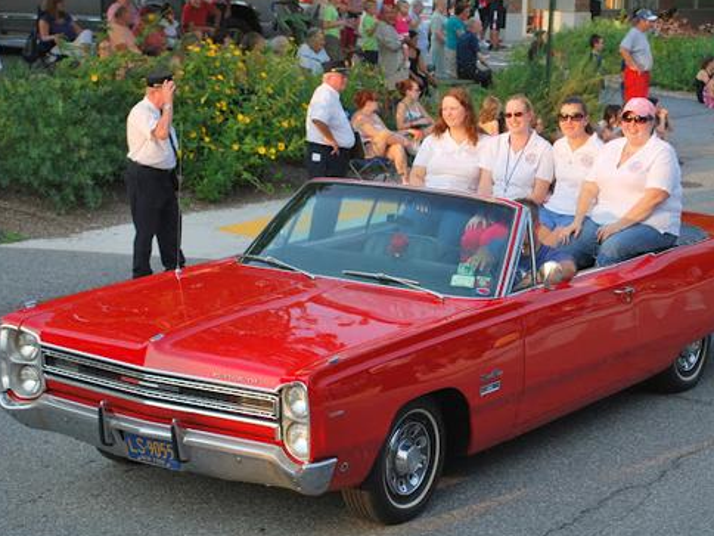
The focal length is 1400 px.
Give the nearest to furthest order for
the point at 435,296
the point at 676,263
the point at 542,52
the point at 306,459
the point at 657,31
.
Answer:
the point at 306,459
the point at 435,296
the point at 676,263
the point at 542,52
the point at 657,31

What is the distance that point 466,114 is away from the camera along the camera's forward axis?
9.46m

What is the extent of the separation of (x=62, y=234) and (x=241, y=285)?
6541mm

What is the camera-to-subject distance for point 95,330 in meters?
6.13

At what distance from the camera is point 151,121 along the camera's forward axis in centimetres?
1028

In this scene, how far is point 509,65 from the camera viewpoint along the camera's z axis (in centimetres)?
2075

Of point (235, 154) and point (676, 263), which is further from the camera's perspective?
point (235, 154)

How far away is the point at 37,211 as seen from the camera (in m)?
13.5

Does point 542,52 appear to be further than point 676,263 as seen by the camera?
Yes

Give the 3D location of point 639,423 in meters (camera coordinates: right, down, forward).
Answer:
(1.58, 0.87, 7.86)

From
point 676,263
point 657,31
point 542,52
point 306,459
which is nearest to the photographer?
point 306,459

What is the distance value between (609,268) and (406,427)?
203cm

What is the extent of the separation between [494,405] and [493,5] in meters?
28.9

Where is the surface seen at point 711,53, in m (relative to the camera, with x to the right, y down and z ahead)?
(7.11, -4.28, 28.03)

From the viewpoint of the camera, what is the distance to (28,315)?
253 inches

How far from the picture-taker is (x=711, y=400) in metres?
8.35

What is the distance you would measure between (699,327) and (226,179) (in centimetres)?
739

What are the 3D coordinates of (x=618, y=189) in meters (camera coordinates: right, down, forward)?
(1.63, -0.49, 8.75)

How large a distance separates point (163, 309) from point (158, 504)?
0.88 metres

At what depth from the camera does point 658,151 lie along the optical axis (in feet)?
28.5

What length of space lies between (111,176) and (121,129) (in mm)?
511

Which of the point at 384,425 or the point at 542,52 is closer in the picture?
the point at 384,425

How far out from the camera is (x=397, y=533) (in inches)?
239
